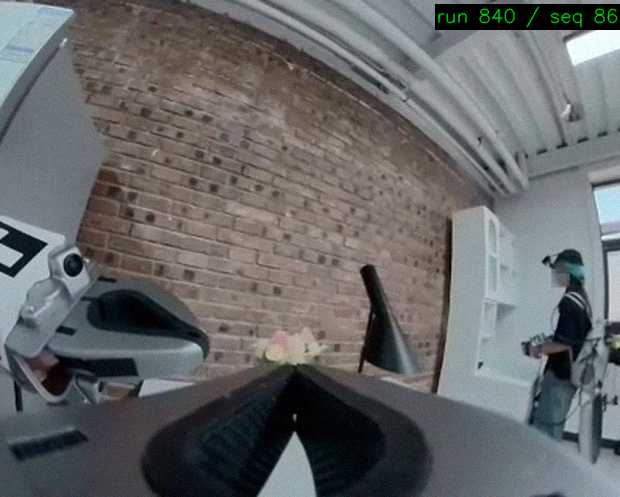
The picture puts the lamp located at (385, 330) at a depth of 1.8 feet.
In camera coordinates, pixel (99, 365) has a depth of 0.3 feet.
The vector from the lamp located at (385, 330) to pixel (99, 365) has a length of 1.8 feet.
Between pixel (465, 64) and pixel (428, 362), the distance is 7.3 feet.
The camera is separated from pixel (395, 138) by 5.0 feet.
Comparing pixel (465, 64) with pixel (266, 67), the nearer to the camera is pixel (266, 67).
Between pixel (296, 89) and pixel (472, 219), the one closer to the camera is pixel (296, 89).
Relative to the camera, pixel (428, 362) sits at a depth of 5.0 feet.
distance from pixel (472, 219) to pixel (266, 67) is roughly 5.5 feet
